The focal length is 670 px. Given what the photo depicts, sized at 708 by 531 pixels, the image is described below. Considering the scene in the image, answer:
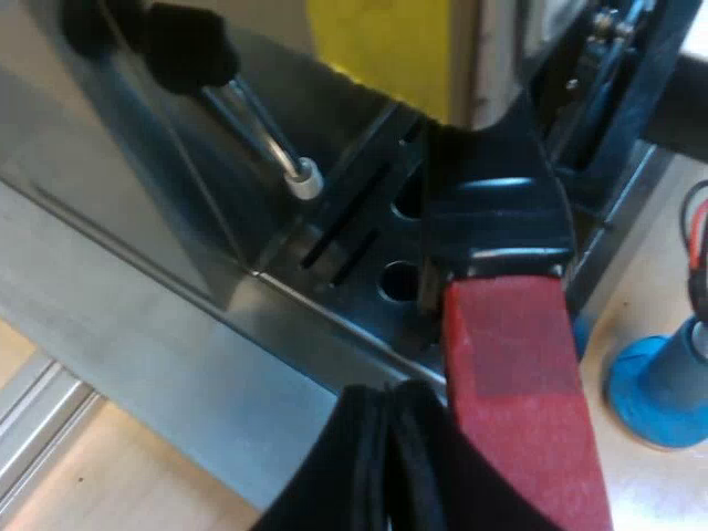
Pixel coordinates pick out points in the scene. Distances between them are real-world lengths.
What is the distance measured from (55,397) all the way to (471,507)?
27.7cm

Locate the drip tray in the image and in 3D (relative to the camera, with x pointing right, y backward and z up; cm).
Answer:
(366, 253), at (0.2, -28.9, 1.2)

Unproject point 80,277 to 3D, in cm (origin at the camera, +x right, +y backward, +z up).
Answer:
(-12.7, -30.4, 0.2)

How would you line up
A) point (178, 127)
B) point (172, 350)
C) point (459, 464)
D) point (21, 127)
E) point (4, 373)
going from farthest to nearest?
1. point (4, 373)
2. point (172, 350)
3. point (21, 127)
4. point (178, 127)
5. point (459, 464)

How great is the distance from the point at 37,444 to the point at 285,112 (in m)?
0.189

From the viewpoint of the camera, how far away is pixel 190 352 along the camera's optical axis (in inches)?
11.13

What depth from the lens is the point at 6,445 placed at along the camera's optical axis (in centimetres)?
29.7

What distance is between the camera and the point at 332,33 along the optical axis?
0.321ft

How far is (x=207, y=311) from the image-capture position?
0.956 ft

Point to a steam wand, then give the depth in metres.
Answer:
(266, 138), 0.241 metres

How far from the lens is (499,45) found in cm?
8.9

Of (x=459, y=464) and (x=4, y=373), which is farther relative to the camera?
(x=4, y=373)

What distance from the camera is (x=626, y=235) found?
0.956 ft

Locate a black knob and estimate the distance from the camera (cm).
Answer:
[183,51], 18.2 cm

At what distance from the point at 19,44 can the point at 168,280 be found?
12.9cm

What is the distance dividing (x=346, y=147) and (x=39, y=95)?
0.448 ft

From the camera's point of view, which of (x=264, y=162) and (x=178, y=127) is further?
(x=264, y=162)

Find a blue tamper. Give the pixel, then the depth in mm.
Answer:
[665, 387], 272 mm

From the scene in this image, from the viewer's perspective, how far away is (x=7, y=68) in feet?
0.683

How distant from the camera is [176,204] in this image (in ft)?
0.765

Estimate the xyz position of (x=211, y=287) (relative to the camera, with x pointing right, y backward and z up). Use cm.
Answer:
(-6.2, -27.6, -0.2)
